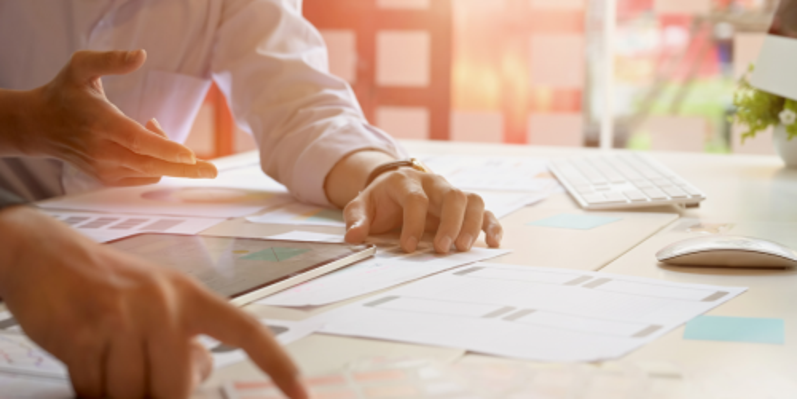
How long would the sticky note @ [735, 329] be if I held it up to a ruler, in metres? Roughly 0.064 m
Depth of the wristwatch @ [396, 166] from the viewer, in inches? Roughly 45.9 in
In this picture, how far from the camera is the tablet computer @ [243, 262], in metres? Roughly 0.920 m
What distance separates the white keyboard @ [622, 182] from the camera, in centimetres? Roughly 132.8 cm
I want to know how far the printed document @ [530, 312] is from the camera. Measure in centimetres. Roughly 80.6 cm
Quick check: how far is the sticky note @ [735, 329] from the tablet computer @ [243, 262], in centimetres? Roughly 37.0 cm
